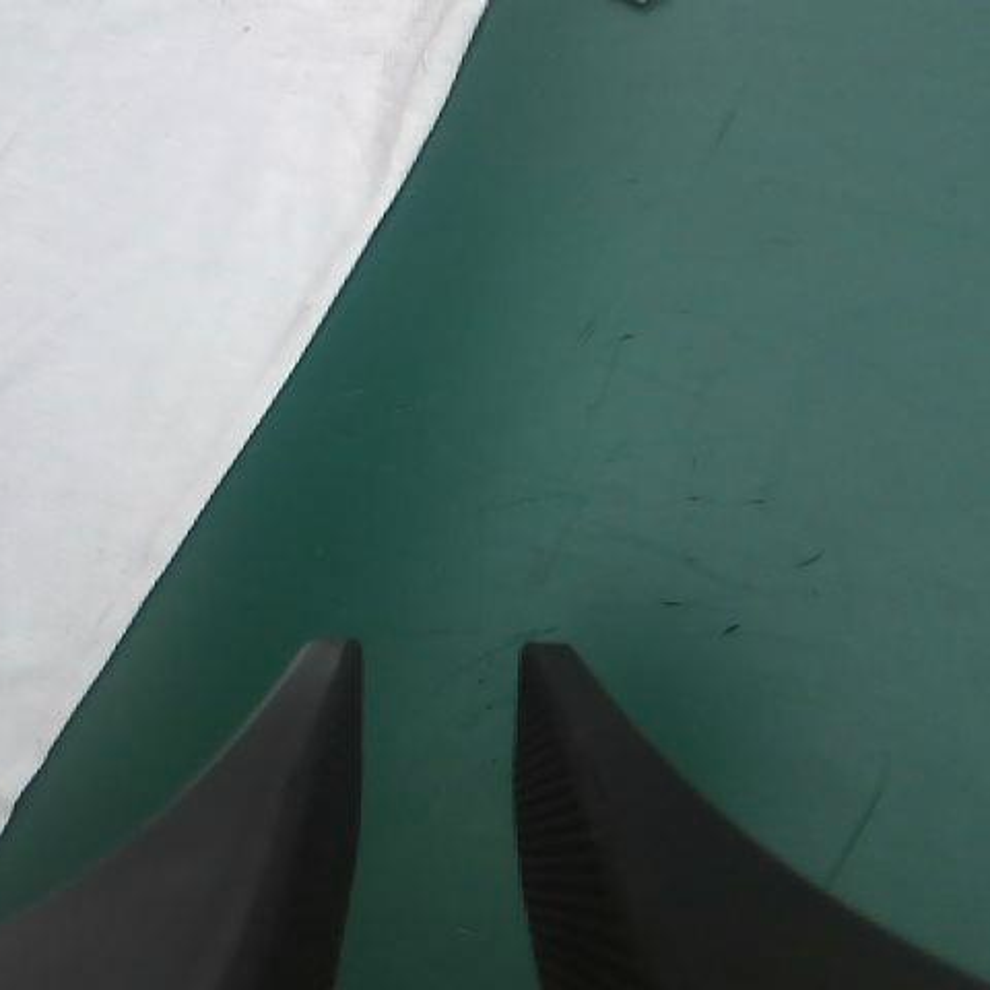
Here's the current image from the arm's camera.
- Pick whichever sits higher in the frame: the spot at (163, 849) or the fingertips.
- In the frame, the fingertips appear higher than the spot at (163, 849).
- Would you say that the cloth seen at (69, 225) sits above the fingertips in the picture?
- Yes.
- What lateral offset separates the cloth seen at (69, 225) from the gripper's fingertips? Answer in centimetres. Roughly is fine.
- About 14 centimetres to the left.
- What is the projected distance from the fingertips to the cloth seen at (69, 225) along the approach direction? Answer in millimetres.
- 304 millimetres or so.
